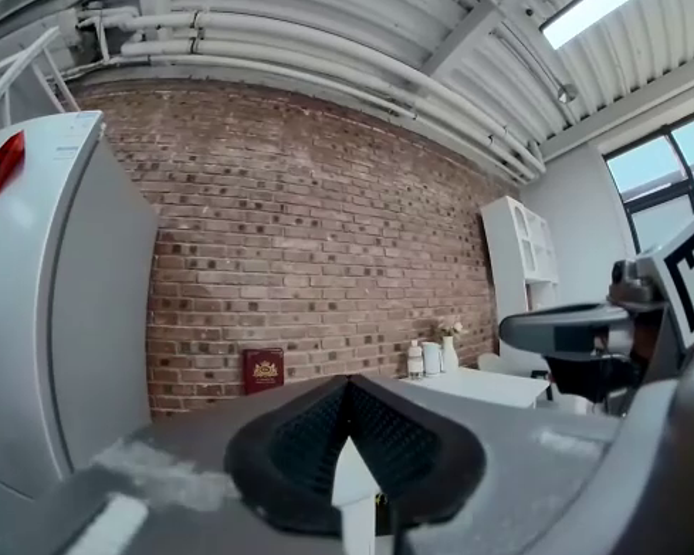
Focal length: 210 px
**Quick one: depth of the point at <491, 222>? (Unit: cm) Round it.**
roughly 147 cm

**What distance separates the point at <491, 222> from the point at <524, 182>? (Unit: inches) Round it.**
roughly 51 in

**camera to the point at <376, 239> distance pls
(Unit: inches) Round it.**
roughly 46 in

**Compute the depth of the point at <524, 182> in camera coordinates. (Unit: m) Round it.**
roughly 1.99 m

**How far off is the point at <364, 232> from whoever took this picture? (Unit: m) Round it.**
roughly 1.14 m

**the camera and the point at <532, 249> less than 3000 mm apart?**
yep

